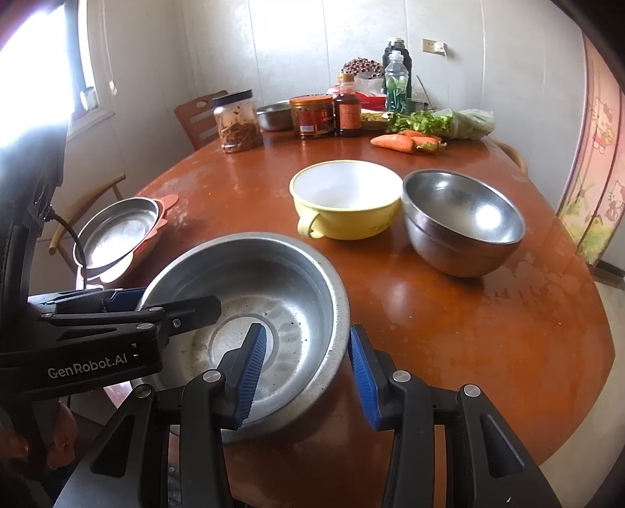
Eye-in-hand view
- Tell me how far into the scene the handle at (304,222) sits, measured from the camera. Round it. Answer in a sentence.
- The handle at (304,222) appears at a camera distance of 0.20 m.
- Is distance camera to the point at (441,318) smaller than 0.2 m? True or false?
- True.
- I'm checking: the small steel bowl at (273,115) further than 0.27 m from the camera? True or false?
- True.
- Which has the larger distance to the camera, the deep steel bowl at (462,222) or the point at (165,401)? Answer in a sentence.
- Comparing how far the deep steel bowl at (462,222) and the point at (165,401) are from the camera, the farther is the deep steel bowl at (462,222).
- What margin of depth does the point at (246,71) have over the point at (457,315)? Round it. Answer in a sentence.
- The camera's distance to the point at (246,71) is greater than its distance to the point at (457,315) by 0.83 m.
